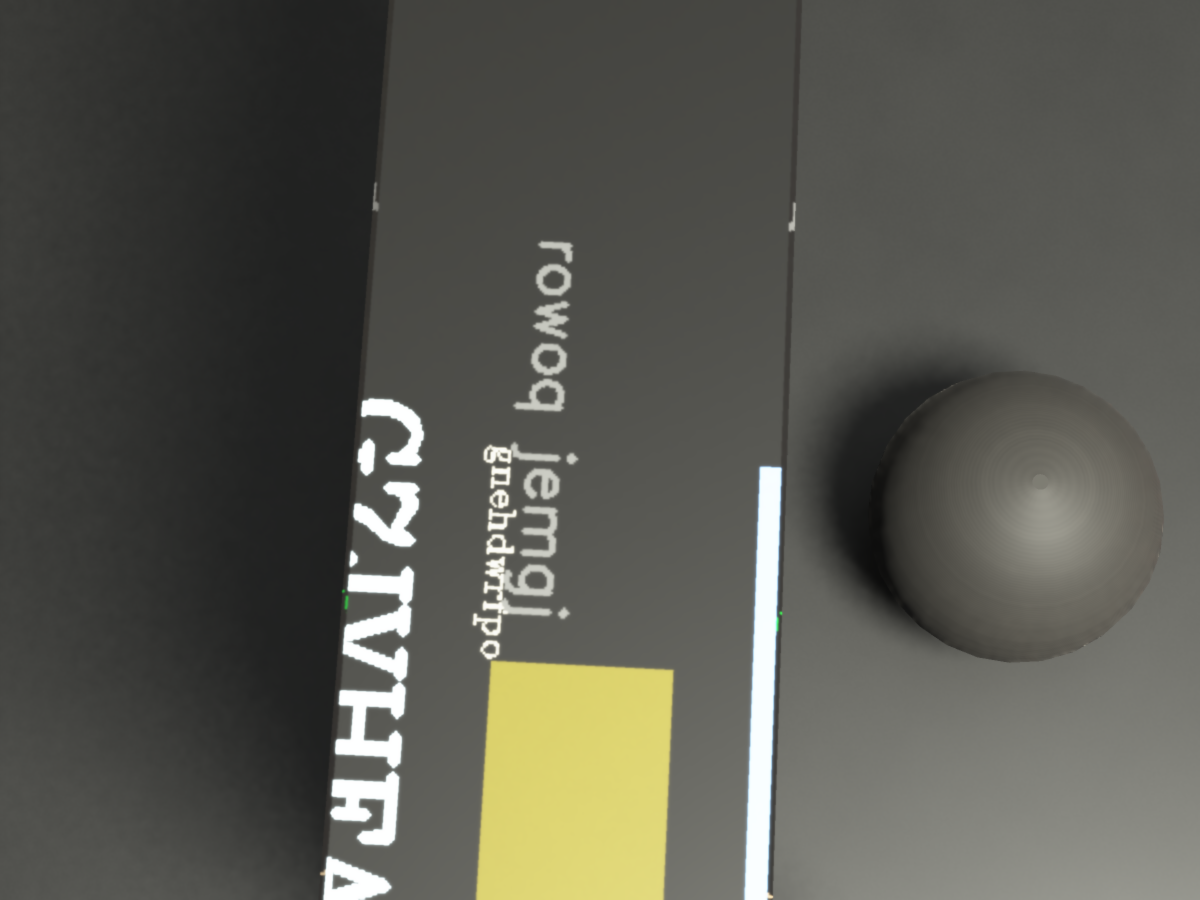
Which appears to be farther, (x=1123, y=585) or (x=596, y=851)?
(x=1123, y=585)

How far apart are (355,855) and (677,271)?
0.274 ft

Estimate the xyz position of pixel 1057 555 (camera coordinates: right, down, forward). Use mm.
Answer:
(99, 23, 526)

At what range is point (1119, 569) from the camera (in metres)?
0.533

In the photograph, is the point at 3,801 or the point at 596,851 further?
the point at 3,801

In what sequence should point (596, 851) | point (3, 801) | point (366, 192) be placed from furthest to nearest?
1. point (366, 192)
2. point (3, 801)
3. point (596, 851)

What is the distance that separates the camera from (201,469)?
1.953ft

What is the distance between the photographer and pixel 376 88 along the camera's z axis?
62.0 cm

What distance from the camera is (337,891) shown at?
29.2cm

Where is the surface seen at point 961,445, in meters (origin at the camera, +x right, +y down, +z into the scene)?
(0.079, -0.001, 0.534)

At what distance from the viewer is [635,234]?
312 mm

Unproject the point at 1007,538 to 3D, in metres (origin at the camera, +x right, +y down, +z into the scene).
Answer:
(0.088, 0.019, 0.526)

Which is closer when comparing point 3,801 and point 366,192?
point 3,801

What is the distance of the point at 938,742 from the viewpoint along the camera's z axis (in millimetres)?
579

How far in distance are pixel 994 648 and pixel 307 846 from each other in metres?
0.167

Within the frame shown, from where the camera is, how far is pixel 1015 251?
609 millimetres

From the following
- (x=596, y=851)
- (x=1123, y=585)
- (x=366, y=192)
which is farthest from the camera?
(x=366, y=192)

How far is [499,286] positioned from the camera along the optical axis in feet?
1.019

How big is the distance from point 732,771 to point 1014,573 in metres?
0.244

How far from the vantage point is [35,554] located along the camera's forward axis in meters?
0.590

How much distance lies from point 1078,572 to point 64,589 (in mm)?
241

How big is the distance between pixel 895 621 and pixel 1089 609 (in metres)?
0.064

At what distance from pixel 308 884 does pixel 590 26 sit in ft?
0.996
